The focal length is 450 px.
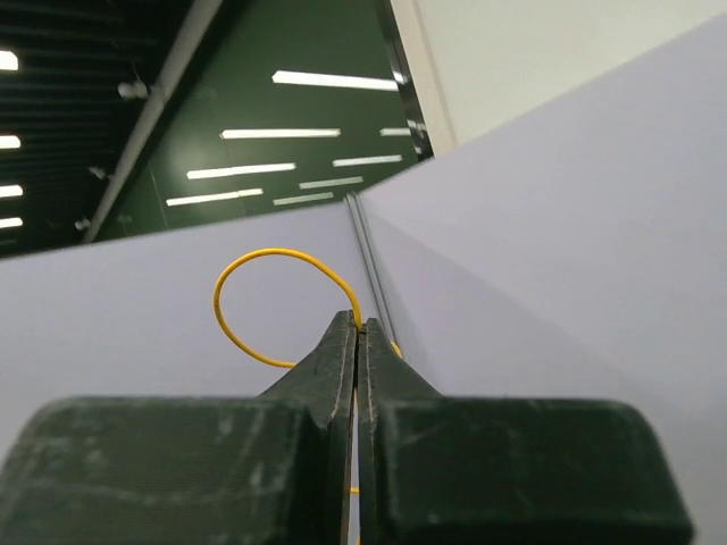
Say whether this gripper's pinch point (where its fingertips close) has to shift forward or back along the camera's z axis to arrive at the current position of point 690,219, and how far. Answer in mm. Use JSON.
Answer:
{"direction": "forward", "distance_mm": 482}

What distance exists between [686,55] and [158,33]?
85.76 inches

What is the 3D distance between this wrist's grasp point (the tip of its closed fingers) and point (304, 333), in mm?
903

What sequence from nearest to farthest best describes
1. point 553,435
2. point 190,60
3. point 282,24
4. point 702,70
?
1. point 553,435
2. point 702,70
3. point 282,24
4. point 190,60

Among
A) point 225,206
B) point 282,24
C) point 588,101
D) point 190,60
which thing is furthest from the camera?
point 225,206

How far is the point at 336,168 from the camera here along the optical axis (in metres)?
1.628

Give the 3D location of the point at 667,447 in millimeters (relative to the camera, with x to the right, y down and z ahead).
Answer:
(492, 286, 716)

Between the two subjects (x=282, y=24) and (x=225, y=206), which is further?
(x=225, y=206)

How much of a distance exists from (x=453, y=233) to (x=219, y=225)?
1.663 feet

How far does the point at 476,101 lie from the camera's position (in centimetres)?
112.9

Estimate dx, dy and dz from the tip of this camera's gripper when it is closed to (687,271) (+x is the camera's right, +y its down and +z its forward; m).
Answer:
(0.476, -0.018, 0.496)

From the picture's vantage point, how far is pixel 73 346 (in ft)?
2.531

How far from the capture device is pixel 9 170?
9.509 ft

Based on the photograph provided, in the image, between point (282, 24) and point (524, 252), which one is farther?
point (282, 24)

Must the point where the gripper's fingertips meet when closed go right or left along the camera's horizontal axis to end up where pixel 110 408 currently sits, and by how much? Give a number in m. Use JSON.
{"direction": "left", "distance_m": 0.017}

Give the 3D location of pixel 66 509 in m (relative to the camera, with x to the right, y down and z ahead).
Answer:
(-0.020, 0.016, 0.030)

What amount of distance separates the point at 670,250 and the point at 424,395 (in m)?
0.728

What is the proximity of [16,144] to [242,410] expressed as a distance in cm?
338.6

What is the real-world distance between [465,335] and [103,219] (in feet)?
12.534

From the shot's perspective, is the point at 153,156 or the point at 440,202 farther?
the point at 153,156

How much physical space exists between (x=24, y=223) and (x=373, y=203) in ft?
13.081

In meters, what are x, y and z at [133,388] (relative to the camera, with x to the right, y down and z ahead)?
(-0.427, 0.215, 0.814)

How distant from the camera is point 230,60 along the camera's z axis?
6.540 feet

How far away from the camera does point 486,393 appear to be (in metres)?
0.978

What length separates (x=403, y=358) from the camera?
1163 millimetres

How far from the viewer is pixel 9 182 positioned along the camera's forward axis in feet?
10.046

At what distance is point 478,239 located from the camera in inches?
36.01
